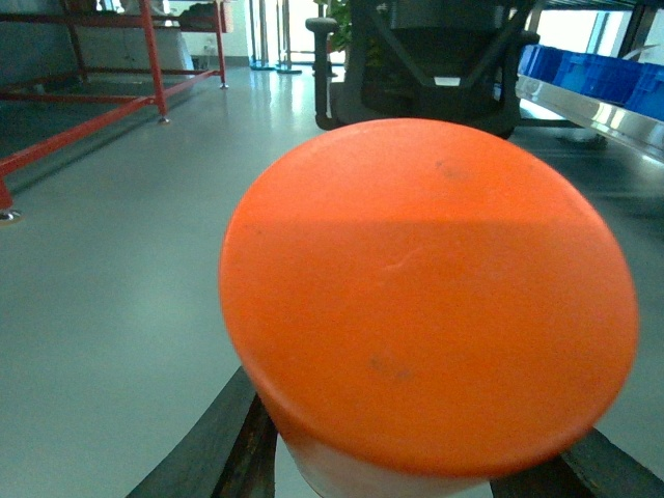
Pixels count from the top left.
Depth estimate for the capacitor at 427,300, please. Report lengths in mm. A rough figure will do. Answer in a sentence.
Answer: The camera sees the capacitor at 427,300 at a depth of 68mm.
Which of point 611,250 and point 389,68 is the camera farther from? Answer in a sentence.
Answer: Of point 611,250 and point 389,68, the camera is farther from point 389,68.
Taking 150mm as the threshold, is point 510,325 beyond it from the camera?
Answer: No
How far apart, point to point, are the capacitor at 427,300 and point 510,325 (mm)? A rough figure will do. Answer in a sentence.
Answer: The estimated distance from point 510,325 to the capacitor at 427,300 is 14mm.
For this image, determine the depth of point 294,222. Report lengths in mm. A rough figure will do. Answer in a sentence.
Answer: From the look of it, point 294,222 is 74mm from the camera.
